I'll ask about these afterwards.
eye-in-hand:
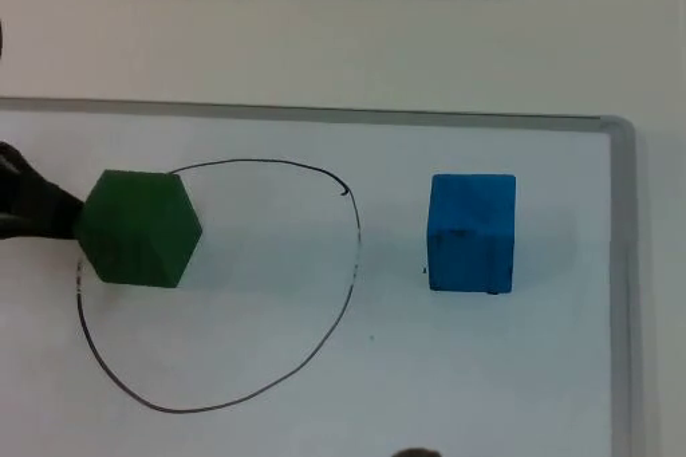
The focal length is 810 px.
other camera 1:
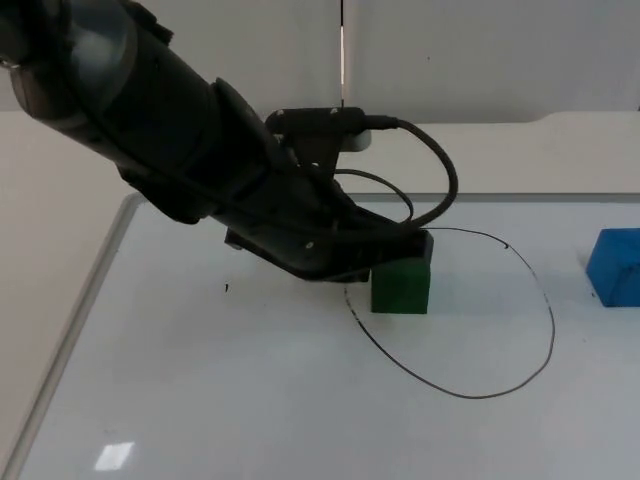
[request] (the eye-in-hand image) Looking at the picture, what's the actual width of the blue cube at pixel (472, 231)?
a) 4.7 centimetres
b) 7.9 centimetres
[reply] a) 4.7 centimetres
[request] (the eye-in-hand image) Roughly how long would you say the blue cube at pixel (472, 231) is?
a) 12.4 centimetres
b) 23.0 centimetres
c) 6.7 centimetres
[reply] c) 6.7 centimetres
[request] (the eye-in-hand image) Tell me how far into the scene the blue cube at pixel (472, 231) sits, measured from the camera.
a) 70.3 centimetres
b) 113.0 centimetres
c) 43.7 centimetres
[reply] c) 43.7 centimetres
